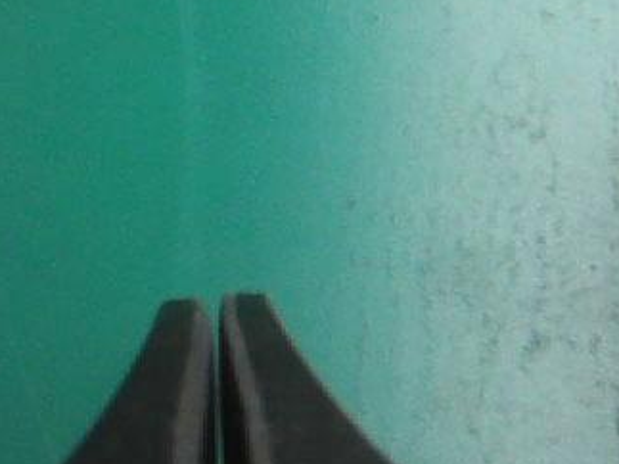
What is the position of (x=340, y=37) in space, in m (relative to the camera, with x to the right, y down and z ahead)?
(0.013, -0.079, 0.382)

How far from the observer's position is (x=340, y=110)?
36.9 centimetres

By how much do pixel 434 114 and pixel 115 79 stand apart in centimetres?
12.9

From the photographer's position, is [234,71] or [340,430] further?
[234,71]

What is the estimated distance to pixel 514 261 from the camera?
34.3cm

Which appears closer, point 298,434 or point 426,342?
point 298,434

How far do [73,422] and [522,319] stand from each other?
15.6 cm

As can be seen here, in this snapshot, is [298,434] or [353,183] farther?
[353,183]

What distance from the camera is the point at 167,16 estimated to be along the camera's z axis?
392 millimetres

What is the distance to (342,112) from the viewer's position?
36.9 cm

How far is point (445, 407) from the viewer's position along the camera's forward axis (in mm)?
326

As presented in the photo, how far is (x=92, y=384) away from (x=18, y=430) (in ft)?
0.097

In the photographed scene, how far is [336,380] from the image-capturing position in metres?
0.331

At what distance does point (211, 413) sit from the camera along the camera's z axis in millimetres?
99

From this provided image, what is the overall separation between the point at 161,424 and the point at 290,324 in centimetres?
25.3

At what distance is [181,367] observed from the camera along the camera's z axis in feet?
0.320

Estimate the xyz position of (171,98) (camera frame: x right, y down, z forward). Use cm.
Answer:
(-5.5, -5.3, 37.6)

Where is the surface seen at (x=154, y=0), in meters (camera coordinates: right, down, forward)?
(-0.066, -0.099, 0.395)

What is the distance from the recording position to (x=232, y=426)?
0.096m

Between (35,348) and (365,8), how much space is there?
0.186 meters

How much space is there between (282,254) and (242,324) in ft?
0.789
